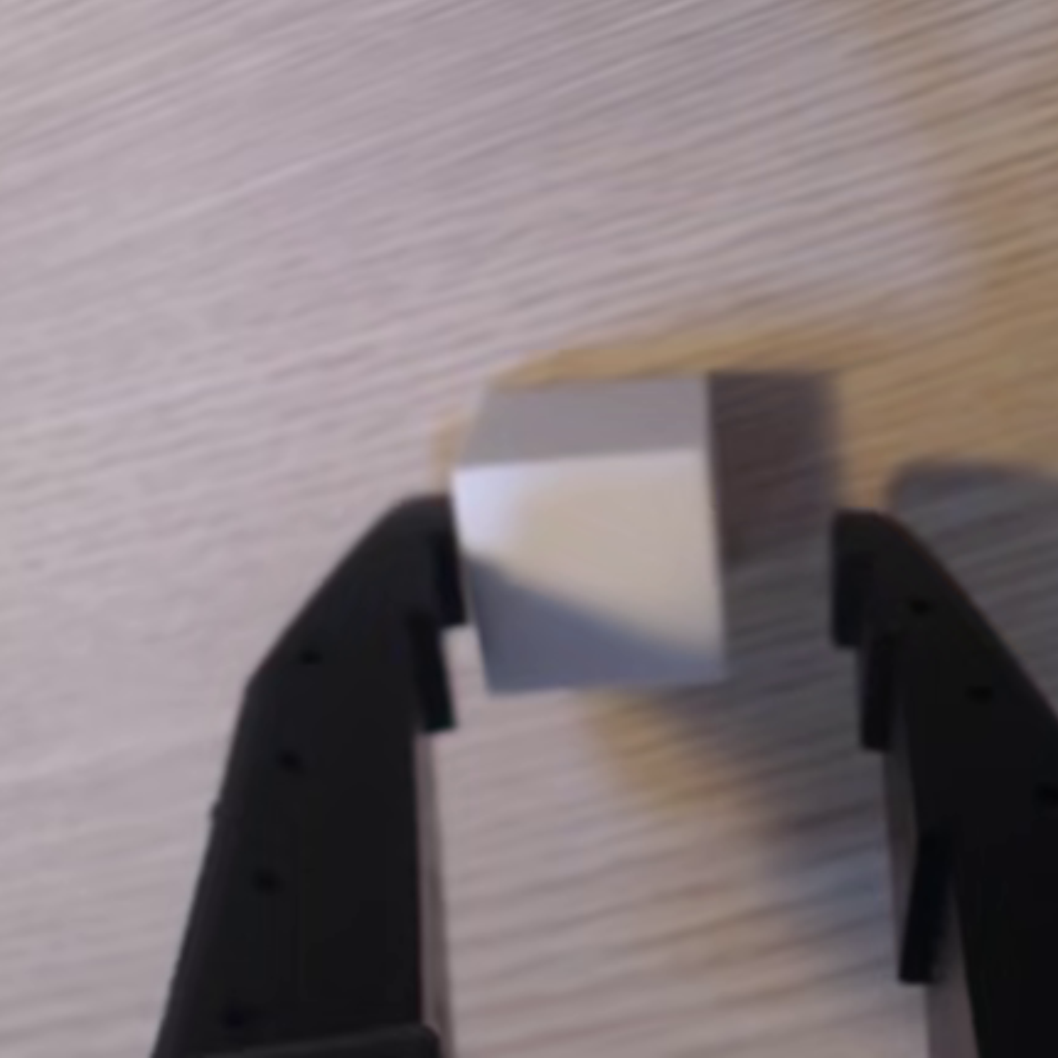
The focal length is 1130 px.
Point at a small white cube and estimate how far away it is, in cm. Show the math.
Pixel: (581, 481)
Endpoints: (461, 544), (716, 528)
Span in the image = √((716 - 461)² + (544 - 528)²) = 256 px
Real span ≈ 2.7 cm
Distance from the camera = focal length · real span / span in the image = 1130 · 2.7 / 256 = 11.9 cm
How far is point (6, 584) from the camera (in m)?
0.145
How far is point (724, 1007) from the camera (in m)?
0.151
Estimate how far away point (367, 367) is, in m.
0.146
